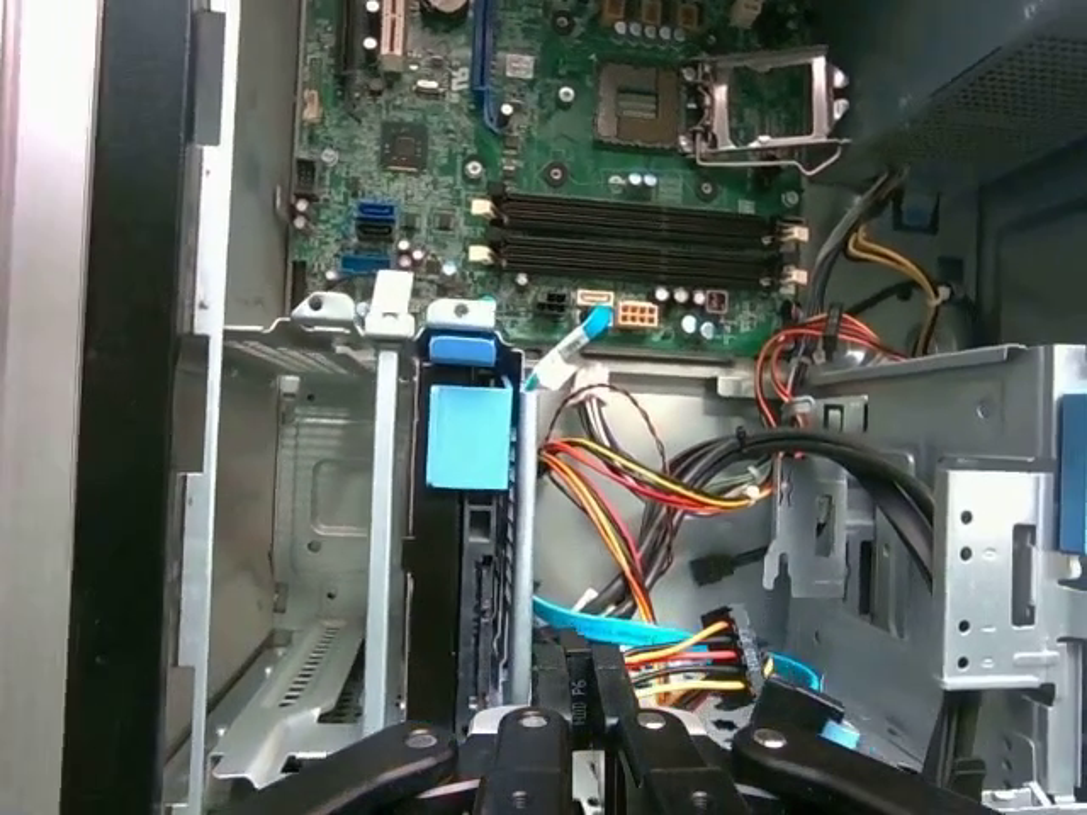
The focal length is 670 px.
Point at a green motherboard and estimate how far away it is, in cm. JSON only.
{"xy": [405, 140], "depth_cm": 30.9}
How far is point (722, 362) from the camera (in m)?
0.337
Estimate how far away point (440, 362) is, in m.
0.168
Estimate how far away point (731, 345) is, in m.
0.328
